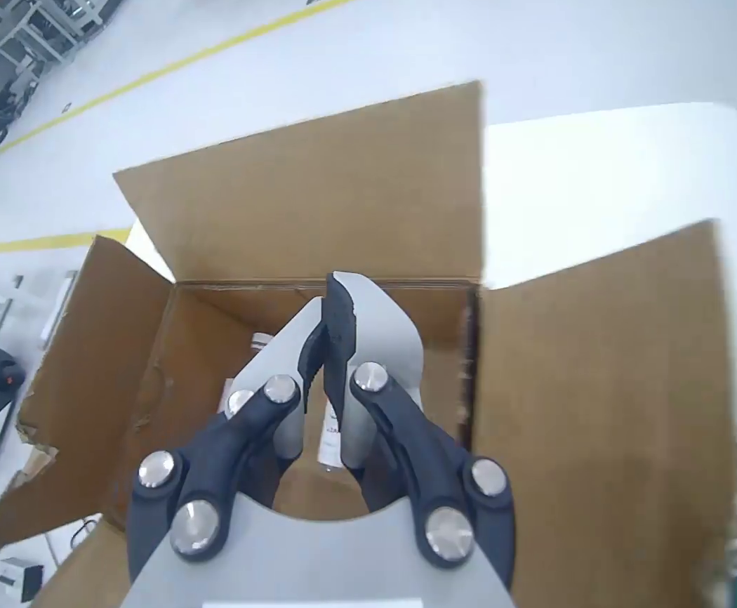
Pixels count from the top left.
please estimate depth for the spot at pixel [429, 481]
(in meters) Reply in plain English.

The estimated depth of the spot at pixel [429, 481] from the camera is 0.065 m.

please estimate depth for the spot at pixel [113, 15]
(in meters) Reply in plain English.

The estimated depth of the spot at pixel [113, 15] from the camera is 3.217 m.

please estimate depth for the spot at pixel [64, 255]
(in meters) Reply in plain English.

The estimated depth of the spot at pixel [64, 255] from the camera is 1.828 m.

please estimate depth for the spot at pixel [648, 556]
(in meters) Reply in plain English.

The estimated depth of the spot at pixel [648, 556] from the camera is 0.122 m.

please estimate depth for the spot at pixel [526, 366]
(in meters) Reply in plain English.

The estimated depth of the spot at pixel [526, 366] from the camera is 0.192 m.

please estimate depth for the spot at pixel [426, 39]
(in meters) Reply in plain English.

The estimated depth of the spot at pixel [426, 39] from the camera is 1.476 m.

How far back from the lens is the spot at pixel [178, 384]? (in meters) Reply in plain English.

The spot at pixel [178, 384] sits 0.335 m from the camera.

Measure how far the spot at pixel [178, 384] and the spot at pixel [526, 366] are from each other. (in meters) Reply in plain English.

The Euclidean distance from the spot at pixel [178, 384] to the spot at pixel [526, 366] measures 0.323 m.

